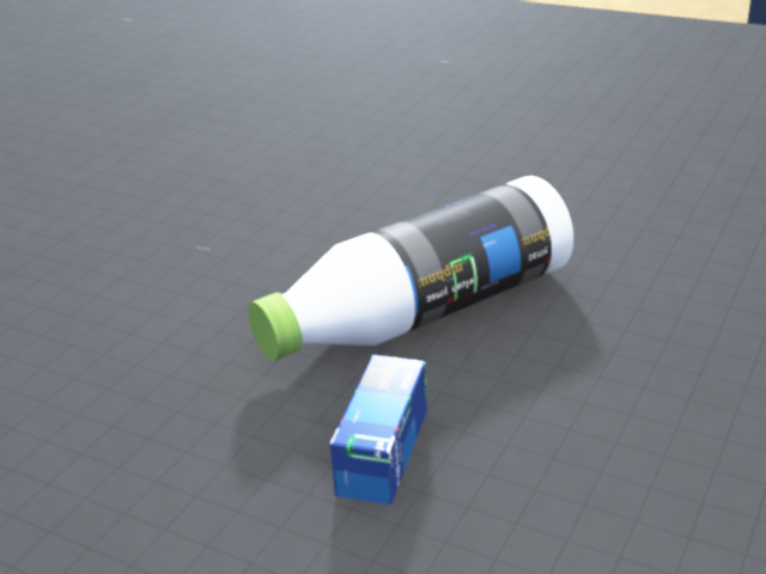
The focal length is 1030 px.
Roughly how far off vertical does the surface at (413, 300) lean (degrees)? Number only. 8
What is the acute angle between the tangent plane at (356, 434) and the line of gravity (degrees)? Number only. 90
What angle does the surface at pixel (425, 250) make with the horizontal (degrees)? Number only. 36
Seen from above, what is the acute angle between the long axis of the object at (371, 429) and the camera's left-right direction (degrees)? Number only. 74
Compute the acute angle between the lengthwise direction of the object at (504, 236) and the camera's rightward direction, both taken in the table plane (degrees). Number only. 33
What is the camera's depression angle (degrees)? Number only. 32
